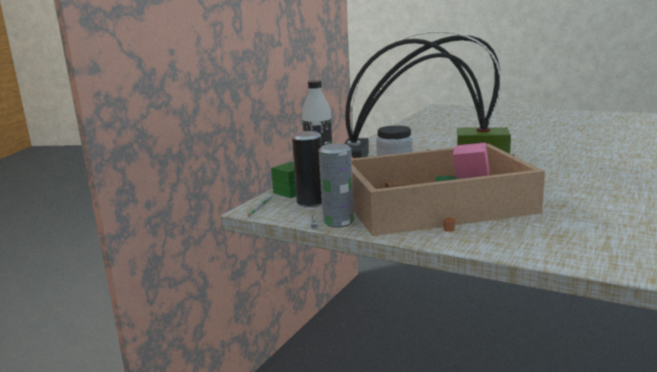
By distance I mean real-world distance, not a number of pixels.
Going straight from the point at (147, 19) to the point at (357, 154) covers 1.8 feet.
The depth of the block @ (471, 161) is 3.3 feet.
The depth of the can @ (336, 185) is 3.1 feet.
